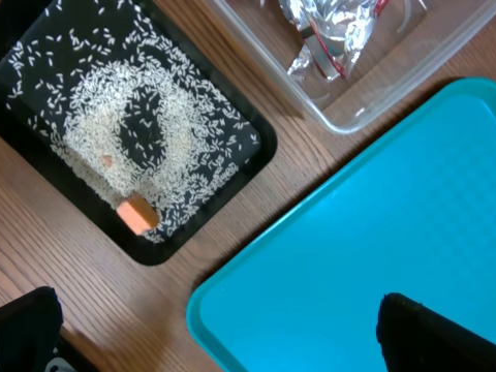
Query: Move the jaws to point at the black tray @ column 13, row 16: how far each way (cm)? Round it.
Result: Left by 19 centimeters, up by 8 centimeters.
